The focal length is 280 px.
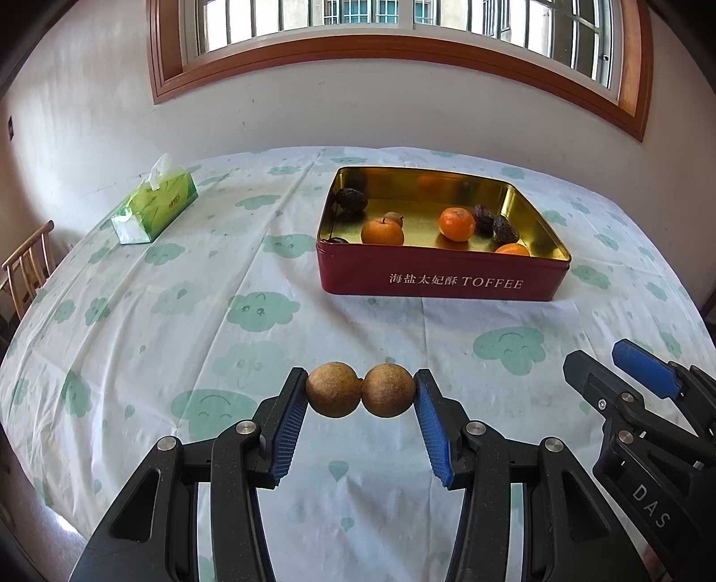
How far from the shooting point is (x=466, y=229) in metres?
0.276

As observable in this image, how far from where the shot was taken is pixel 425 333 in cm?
20.9

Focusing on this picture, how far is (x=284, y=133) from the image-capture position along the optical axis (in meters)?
0.628

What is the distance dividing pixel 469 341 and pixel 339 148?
1.622ft

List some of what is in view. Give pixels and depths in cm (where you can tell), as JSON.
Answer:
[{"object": "green tissue box", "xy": [154, 207], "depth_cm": 29.9}, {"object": "red toffee tin", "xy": [444, 280], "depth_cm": 22.0}, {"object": "wooden chair", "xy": [23, 268]}, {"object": "small brown fruit", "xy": [393, 217], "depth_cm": 28.2}]

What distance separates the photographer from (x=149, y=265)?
0.903 feet

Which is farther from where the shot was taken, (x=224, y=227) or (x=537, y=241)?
(x=224, y=227)

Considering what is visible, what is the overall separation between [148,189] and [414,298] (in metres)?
0.417

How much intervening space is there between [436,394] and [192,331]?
209mm

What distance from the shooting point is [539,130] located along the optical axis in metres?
0.511

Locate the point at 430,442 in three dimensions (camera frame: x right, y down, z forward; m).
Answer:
(0.025, 0.049, 0.087)

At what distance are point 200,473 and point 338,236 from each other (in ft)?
0.880

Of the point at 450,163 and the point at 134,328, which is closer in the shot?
the point at 134,328

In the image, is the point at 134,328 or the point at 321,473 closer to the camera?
the point at 321,473

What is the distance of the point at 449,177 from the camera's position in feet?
1.052

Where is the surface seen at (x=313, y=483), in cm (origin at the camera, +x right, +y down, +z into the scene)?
(-2.7, 10.5, 13.5)

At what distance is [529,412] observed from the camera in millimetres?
160

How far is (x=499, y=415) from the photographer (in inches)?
6.35
